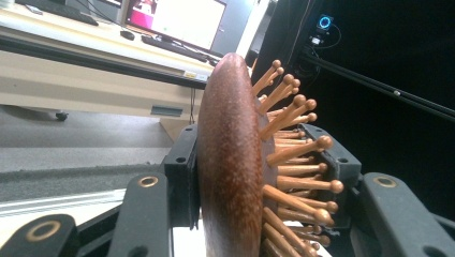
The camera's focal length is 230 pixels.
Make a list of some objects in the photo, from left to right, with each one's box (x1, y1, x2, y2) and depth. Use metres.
- black computer mouse: [120, 30, 135, 41], 1.288 m
- computer monitor: [126, 0, 225, 50], 1.617 m
- black keyboard: [142, 35, 207, 62], 1.394 m

